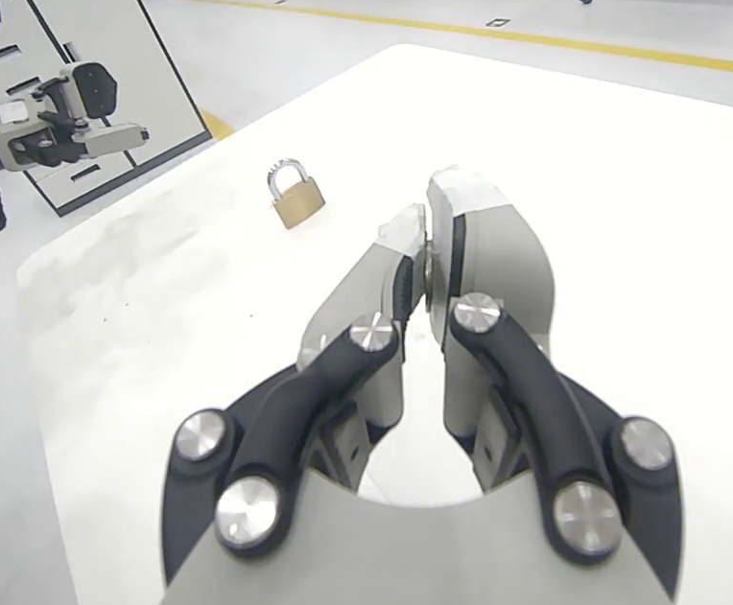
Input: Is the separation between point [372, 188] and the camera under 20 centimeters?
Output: no
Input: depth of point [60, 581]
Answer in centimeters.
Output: 110.5
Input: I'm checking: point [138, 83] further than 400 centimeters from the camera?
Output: no
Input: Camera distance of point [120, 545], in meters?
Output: 0.301
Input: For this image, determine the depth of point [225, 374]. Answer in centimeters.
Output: 35.4
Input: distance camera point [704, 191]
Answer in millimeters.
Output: 318
